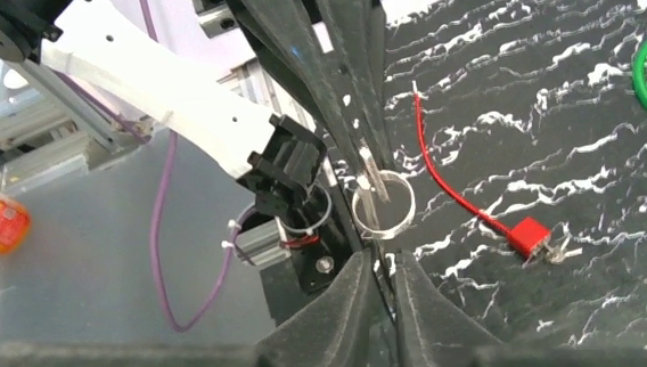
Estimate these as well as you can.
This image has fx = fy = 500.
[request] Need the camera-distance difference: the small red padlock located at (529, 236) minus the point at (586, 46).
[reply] about -12.8cm
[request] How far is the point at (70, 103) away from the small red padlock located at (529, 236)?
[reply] about 63.2cm
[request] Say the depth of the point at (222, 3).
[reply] about 20.4cm
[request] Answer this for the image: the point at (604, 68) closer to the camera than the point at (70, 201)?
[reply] yes
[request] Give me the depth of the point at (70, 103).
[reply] about 73.3cm
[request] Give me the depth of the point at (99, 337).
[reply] about 62.2cm
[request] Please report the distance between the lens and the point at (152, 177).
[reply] about 74.7cm
